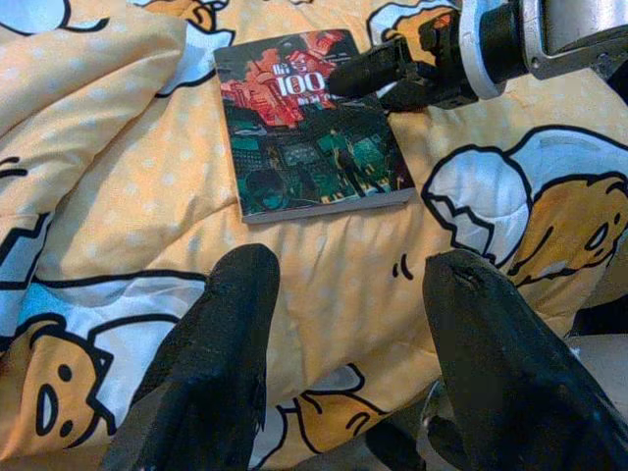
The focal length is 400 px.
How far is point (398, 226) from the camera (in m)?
0.327
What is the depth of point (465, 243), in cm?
35.9
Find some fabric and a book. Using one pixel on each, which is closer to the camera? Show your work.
Fabric: at (119, 205), depth ≈ 28.9 cm
Book: at (315, 152), depth ≈ 32.7 cm
Comparison: 28.9 < 32.7
Closer to the camera: fabric
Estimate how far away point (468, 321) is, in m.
0.078
